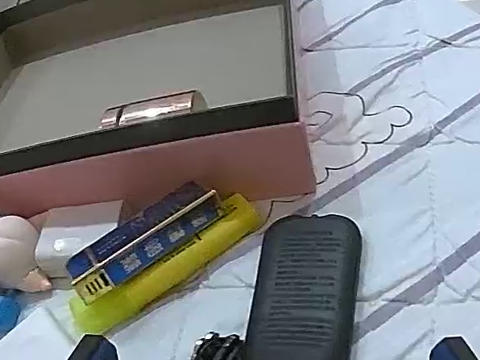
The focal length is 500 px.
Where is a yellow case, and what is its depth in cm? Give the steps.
Pixel: (129, 298)
Edge pixels: (74, 323), (255, 209)
Span in pixels = √((255 - 74)² + (323 - 209)²) = 214 px
Real span ≈ 10.4 cm
Distance = focal length × real span / span in pixels = 500 × 10.4 / 214 = 24.3 cm
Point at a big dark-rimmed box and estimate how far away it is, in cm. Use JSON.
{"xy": [205, 22], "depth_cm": 39.9}
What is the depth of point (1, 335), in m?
0.233
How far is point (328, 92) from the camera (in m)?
0.304
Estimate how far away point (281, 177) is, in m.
0.248
